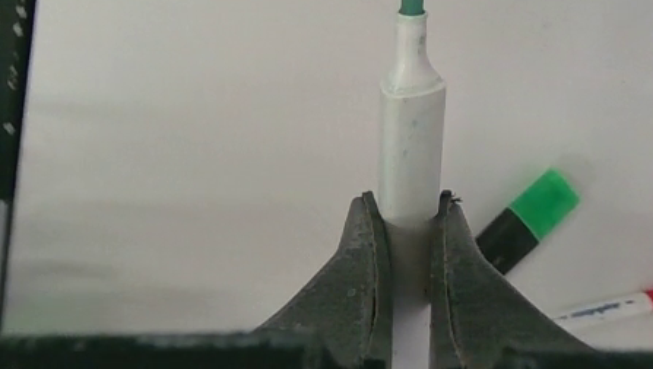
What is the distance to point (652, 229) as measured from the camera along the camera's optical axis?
349mm

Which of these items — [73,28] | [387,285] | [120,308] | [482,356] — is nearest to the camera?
[482,356]

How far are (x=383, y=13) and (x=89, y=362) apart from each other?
0.277m

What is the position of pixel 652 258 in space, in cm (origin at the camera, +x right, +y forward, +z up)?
(19.3, 35.3, -4.5)

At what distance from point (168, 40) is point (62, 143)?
62 mm

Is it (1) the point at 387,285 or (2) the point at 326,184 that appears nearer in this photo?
(1) the point at 387,285

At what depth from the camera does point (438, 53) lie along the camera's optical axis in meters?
0.304

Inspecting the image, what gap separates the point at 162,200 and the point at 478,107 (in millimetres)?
157

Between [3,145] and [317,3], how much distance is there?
14.4 cm

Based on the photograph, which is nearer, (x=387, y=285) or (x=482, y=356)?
(x=482, y=356)

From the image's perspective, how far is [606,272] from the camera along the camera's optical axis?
1.144 feet

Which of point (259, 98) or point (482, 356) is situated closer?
point (482, 356)

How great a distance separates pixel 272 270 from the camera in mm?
313

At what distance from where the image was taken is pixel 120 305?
11.96 inches

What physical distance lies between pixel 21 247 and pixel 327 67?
0.501 ft

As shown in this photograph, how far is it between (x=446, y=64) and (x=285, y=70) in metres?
0.079

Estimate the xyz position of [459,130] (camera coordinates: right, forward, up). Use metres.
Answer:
(0.068, 0.314, 0.027)

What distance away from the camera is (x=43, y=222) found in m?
0.290

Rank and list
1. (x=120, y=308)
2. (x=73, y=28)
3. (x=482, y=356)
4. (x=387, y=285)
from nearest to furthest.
(x=482, y=356)
(x=387, y=285)
(x=73, y=28)
(x=120, y=308)

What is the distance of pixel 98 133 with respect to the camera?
0.938 ft

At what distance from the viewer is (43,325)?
0.982 ft

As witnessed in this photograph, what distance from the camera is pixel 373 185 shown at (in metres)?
0.313

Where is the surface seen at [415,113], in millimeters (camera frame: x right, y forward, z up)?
(16, 111, 13)
